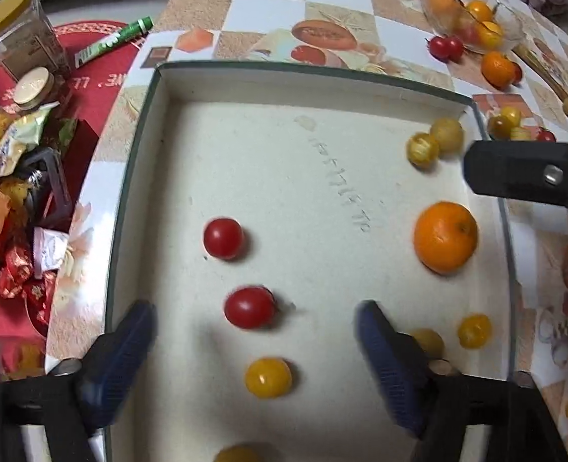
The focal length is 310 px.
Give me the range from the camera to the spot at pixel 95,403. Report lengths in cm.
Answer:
around 5.7 centimetres
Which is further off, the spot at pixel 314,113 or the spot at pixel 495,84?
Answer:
the spot at pixel 495,84
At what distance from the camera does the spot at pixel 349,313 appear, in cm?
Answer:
around 15.7 centimetres
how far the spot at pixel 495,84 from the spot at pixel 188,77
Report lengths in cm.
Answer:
around 27.6 centimetres
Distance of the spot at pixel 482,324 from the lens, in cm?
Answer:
around 14.9 centimetres
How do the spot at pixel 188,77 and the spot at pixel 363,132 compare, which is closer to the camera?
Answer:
the spot at pixel 188,77
